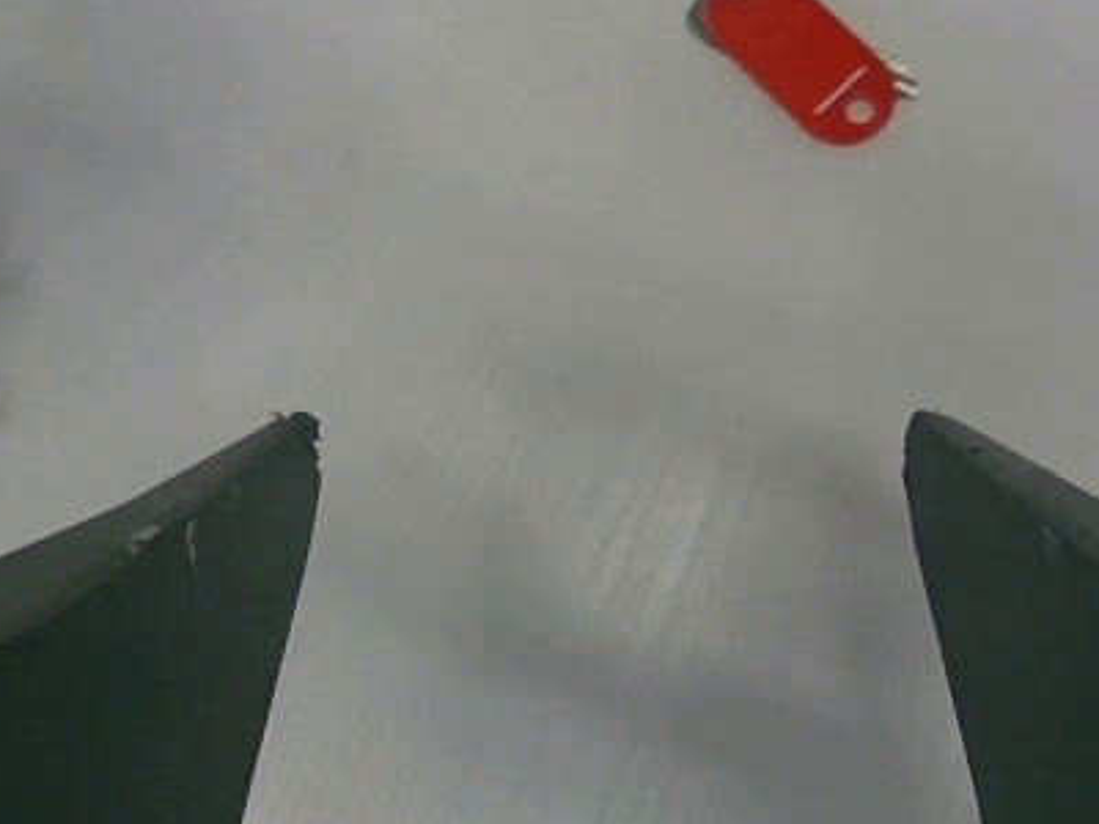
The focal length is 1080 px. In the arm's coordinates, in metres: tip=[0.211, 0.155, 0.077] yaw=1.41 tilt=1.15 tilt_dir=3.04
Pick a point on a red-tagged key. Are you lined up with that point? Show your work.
Red-tagged key: at (759, 15)
Where the gripper would land, going straight down: (657, 491)
Offset right in the image ≈ 0.024 m
Offset up in the image ≈ 0.101 m
Image right, in the arm's axes = (cos(yaw), sin(yaw)) = (cos(1.41), sin(1.41)) = (0.160, 0.987)
Image up, in the arm's axes = (-sin(yaw), cos(yaw)) = (-0.987, 0.160)
Move = offset right × image right + offset up × image up = 0.024 × (0.160, 0.987) + 0.101 × (-0.987, 0.160) = (-0.096, 0.040) m
New position = tip + move = (0.211, 0.155) + (-0.096, 0.040) = (0.115, 0.195) m
Distance to move = √((-0.096)² + 0.040²) = 0.104 m
Lined up (within 0.02 m)? 0.104 ≥ 0.02, so no
